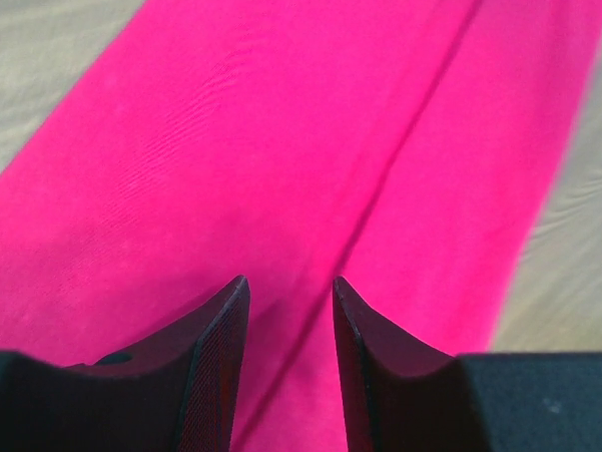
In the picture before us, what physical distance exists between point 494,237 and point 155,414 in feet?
0.716

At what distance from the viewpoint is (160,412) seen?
0.060 m

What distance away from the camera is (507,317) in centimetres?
23.1

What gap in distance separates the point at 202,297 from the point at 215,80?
90mm

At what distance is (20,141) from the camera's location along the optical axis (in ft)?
0.449

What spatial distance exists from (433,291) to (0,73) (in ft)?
0.673

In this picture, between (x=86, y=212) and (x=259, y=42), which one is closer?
(x=86, y=212)

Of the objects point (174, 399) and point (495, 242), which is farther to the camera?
point (495, 242)

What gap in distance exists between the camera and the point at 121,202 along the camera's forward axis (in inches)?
5.78

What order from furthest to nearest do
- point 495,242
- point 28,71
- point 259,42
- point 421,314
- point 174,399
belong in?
point 495,242
point 421,314
point 259,42
point 28,71
point 174,399

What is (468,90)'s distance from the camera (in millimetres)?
230

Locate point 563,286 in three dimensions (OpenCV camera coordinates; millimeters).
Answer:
(174, 40, 255)

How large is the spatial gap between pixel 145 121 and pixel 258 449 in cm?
13.9

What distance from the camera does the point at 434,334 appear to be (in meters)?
0.202

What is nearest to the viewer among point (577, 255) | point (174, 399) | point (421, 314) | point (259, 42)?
point (174, 399)

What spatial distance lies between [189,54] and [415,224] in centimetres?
13.3

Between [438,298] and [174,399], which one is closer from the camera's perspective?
[174,399]

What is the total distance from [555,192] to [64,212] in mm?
282

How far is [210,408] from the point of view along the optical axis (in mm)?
88

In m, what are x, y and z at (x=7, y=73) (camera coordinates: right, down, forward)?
(-0.102, -0.053, 0.137)

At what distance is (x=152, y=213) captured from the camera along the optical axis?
0.151 m

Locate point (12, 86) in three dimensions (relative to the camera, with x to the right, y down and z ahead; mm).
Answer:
(-100, -48, 137)

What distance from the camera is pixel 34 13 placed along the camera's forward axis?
14.2cm
